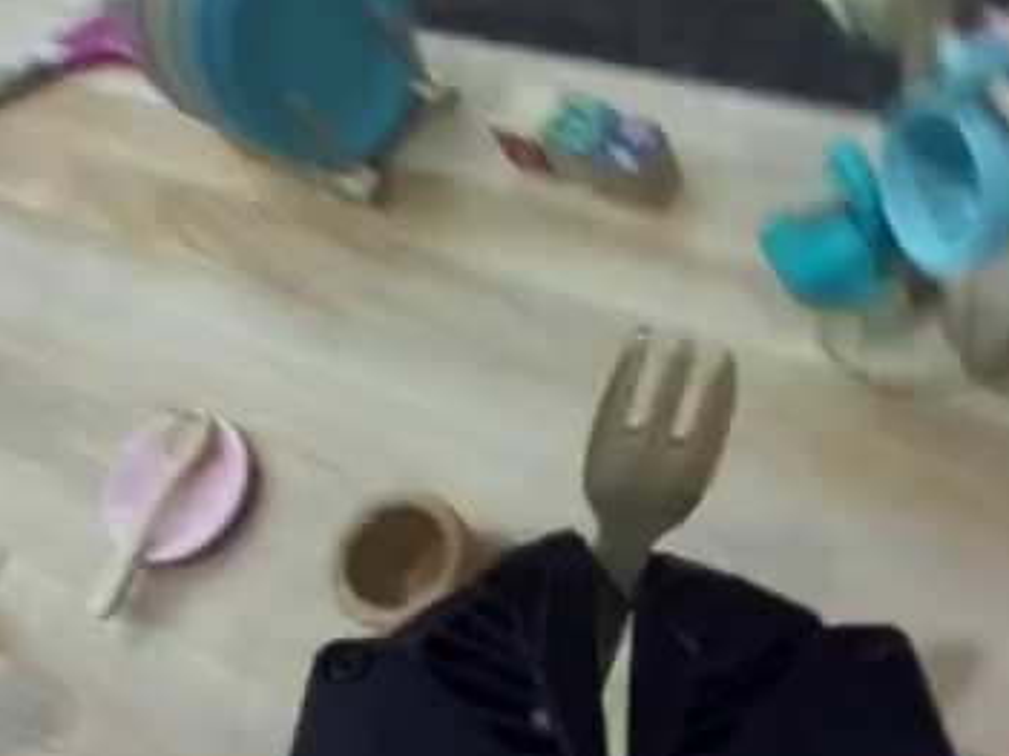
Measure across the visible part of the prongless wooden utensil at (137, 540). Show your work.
Real span ≈ 10.8 cm
Opposite edges: (101, 615), (202, 412)
Span in pixels = sqrt((202 - 101)^2 + (615 - 412)^2) = 227 px
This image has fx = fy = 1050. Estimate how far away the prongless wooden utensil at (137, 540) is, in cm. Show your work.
Depth = focal length * real span / span in pixels = 1050 * 10.8 / 227 = 50.0 cm
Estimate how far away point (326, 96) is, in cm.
53.1
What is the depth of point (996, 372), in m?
0.441
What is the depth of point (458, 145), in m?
0.567
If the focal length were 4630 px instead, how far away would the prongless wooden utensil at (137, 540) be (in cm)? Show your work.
Depth = focal length * real span / span in pixels = 4630 * 10.8 / 227 = 220.3 cm
